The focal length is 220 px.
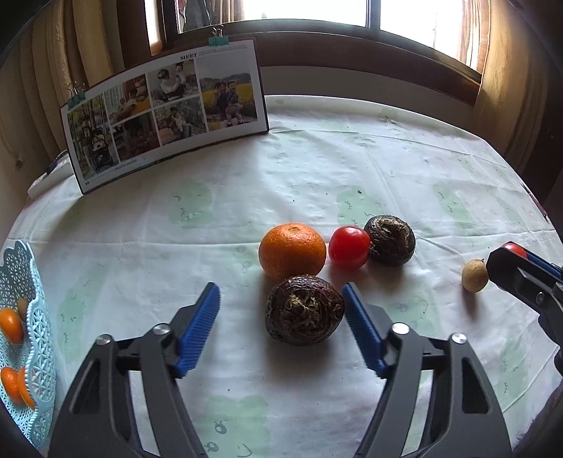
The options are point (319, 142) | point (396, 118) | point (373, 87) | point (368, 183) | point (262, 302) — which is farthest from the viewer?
point (373, 87)

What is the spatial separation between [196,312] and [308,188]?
14.6 centimetres

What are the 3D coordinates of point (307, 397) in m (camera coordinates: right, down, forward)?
(0.015, 0.088, 0.089)

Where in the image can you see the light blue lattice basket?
[21, 289]

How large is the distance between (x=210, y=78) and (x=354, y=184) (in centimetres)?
21.9

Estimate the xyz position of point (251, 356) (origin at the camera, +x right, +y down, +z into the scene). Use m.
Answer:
(-0.016, 0.070, 0.105)

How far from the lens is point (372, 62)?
46.3 cm

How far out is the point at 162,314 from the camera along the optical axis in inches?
4.71

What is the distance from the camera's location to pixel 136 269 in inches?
5.55

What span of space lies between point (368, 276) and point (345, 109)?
1.013 ft

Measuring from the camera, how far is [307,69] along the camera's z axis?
49.8 centimetres

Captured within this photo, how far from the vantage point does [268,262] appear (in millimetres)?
121

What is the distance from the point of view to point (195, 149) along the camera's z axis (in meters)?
0.255

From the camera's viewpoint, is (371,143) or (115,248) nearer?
(115,248)

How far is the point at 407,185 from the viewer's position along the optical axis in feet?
0.653

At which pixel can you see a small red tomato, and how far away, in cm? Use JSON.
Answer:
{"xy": [349, 247], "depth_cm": 12.9}

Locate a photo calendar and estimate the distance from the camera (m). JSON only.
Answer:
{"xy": [165, 109], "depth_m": 0.215}

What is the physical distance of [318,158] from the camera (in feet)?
0.752

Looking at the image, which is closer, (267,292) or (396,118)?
(267,292)

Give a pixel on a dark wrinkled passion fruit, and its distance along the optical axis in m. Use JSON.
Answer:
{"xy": [304, 309], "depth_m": 0.095}

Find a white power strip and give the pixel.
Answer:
(42, 180)

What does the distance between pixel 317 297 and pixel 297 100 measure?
0.337 meters
